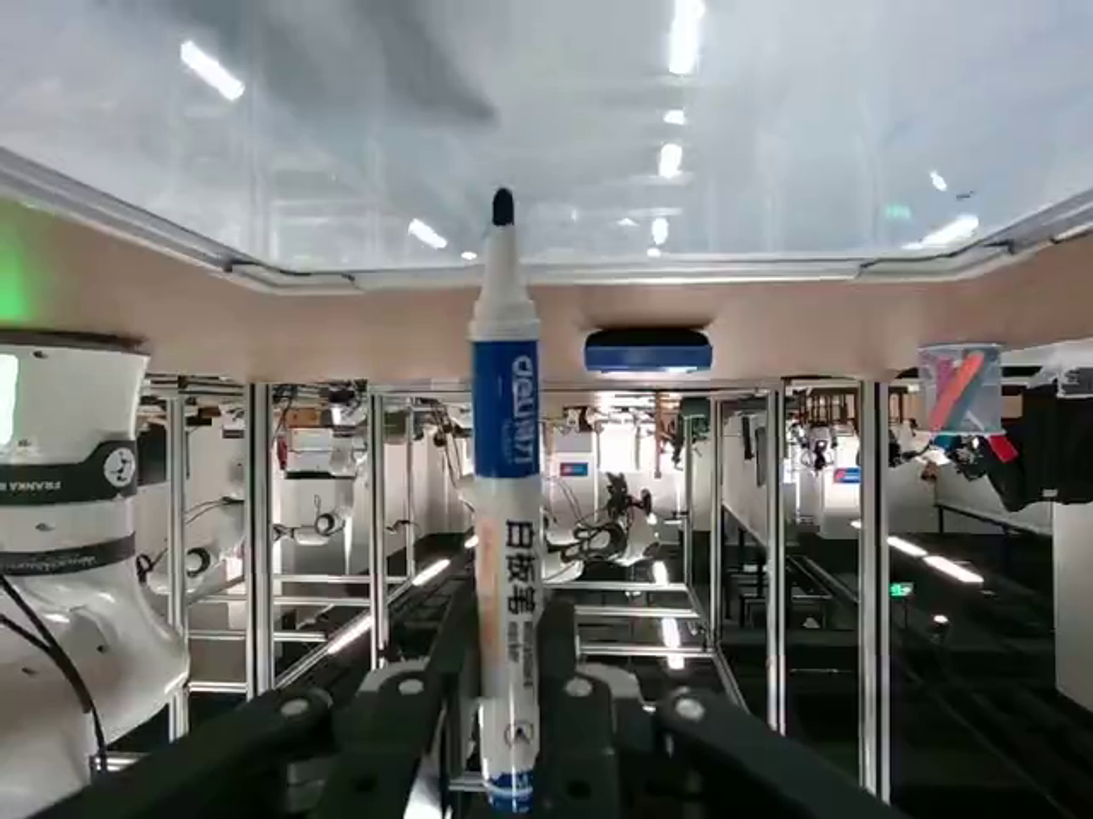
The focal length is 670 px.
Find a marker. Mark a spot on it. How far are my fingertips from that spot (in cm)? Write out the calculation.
Where the fingertips would meet: pixel (514, 633), depth: about 15.6 cm
Marker: pixel (504, 511), depth: about 13.0 cm
Forward = object depth - fingertip depth = 13.0 - 15.6 = -2.6 cm
Right of the fingertips: about -0.1 cm
Down from the fingertips: about -3.3 cm
Total distance = sqrt(forward^2 + right^2 + down^2) = sqrt((-2.6)^2 + (-0.1)^2 + (-3.3)^2) = 4.2 cm
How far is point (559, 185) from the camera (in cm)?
17.8
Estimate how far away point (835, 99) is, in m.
0.129
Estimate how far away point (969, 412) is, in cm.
72.8
